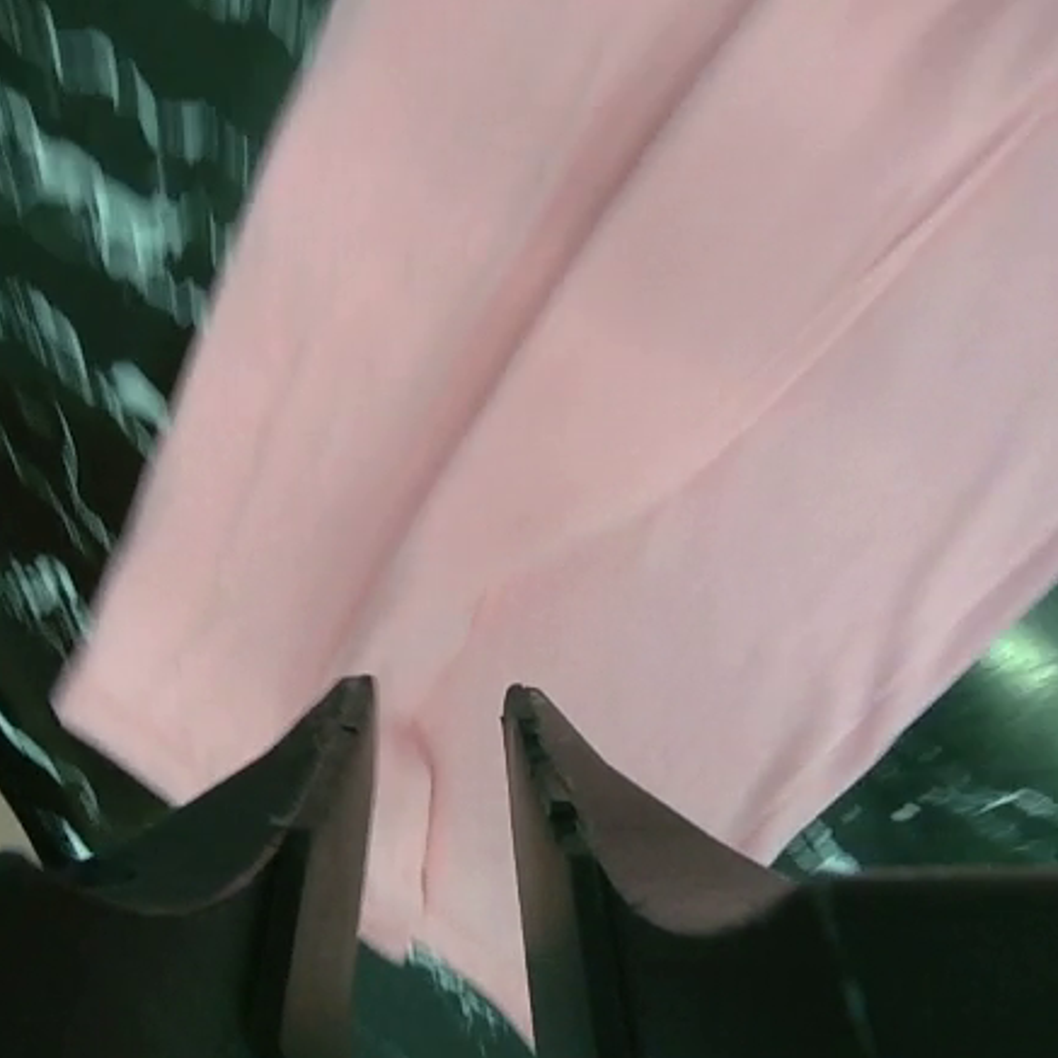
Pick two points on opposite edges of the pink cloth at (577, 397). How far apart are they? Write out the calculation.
Physical size: about 25.0 cm
Opposite edges: (236, 263), (1050, 583)
Apparent size = sqrt((1050 - 236)^2 + (583 - 263)^2) = 875 px
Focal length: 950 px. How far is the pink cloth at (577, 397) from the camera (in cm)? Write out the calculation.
Distance = focal length * physical size / apparent size = 950 * 25.0 / 875 = 27.1 cm
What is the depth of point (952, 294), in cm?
22.3
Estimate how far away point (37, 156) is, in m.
0.313
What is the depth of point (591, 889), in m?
0.070
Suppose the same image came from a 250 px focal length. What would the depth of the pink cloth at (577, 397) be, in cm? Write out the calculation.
Distance = focal length * physical size / apparent size = 250 * 25.0 / 875 = 7.1 cm
